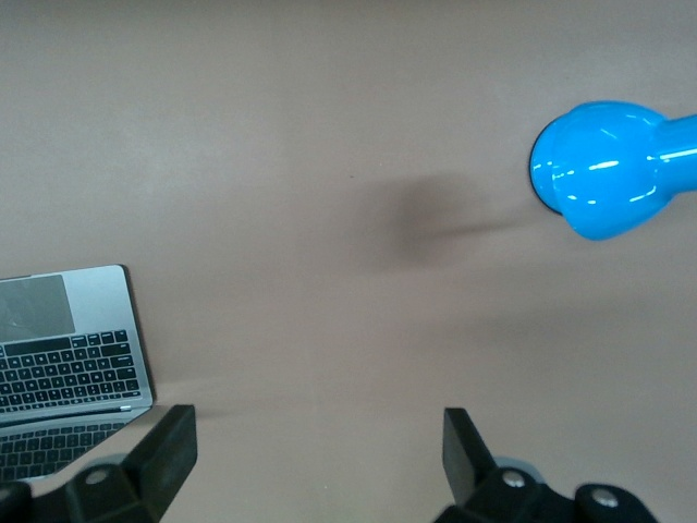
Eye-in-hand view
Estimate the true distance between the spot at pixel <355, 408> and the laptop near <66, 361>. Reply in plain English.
The estimated distance from the laptop near <66, 361> to the spot at pixel <355, 408> is 41.9 cm.
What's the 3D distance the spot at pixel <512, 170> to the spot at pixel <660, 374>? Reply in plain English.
Between the spot at pixel <512, 170> and the spot at pixel <660, 374>, the distance is 38.1 cm.
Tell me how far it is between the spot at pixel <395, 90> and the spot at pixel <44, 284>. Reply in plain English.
The distance from the spot at pixel <395, 90> to the spot at pixel <44, 284> is 54.6 cm.
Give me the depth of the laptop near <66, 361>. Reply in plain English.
The estimated depth of the laptop near <66, 361> from the camera is 59.4 cm.
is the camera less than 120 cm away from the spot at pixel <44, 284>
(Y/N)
Y
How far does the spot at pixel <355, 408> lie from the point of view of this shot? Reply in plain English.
The camera is separated from the spot at pixel <355, 408> by 62.1 cm.
